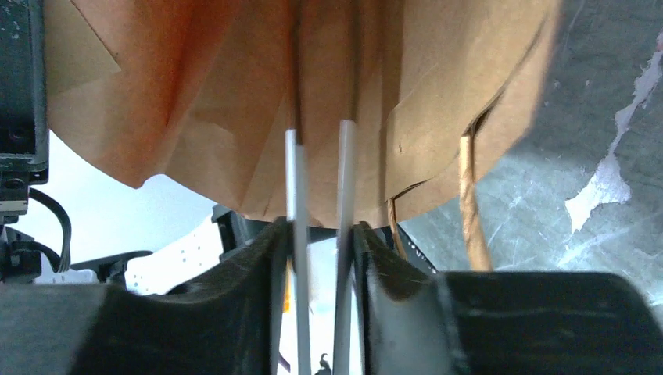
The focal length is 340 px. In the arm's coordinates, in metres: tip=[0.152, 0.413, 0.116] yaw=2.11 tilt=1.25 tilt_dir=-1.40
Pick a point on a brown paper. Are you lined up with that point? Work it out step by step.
Brown paper: pixel (183, 117)
Spot straight below the gripper: (515, 187)
Offset right in the image ~ -0.083 m
Offset up in the image ~ 0.030 m
Image right, in the arm's axes = (cos(yaw), sin(yaw)) = (cos(2.11), sin(2.11)) = (-0.513, 0.858)
Image up, in the arm's axes = (-sin(yaw), cos(yaw)) = (-0.858, -0.513)
Move = offset right * image right + offset up * image up = -0.083 * (-0.513, 0.858) + 0.030 * (-0.858, -0.513) = (0.017, -0.087) m
New position = tip + move = (0.152, 0.413) + (0.017, -0.087) = (0.169, 0.326) m
Length of the move = sqrt(0.017**2 + (-0.087)**2) = 0.089 m
Lined up (within 0.02 m)? 0.089 >= 0.02, so no
